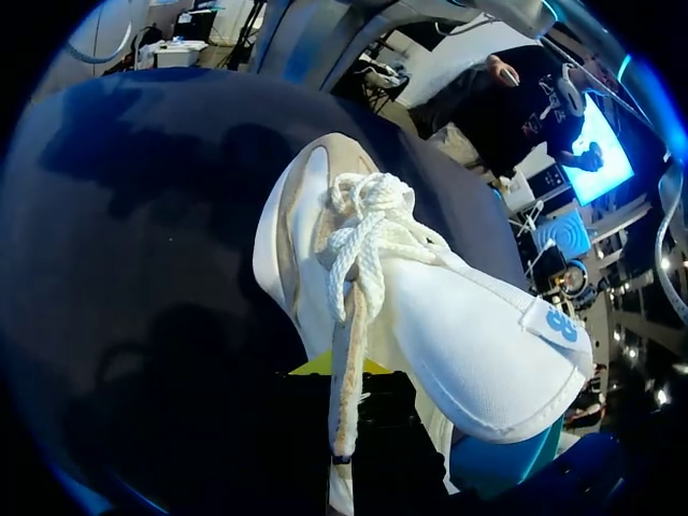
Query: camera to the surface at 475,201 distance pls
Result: 52.6 cm.
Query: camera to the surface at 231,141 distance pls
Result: 22.6 cm.
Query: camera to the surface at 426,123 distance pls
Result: 232.3 cm.
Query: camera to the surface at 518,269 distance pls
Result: 57.2 cm.
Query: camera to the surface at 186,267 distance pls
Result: 16.4 cm.
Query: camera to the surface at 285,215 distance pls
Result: 12.9 cm.
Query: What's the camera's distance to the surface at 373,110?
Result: 189.8 cm.
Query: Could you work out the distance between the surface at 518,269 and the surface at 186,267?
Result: 81.4 cm.
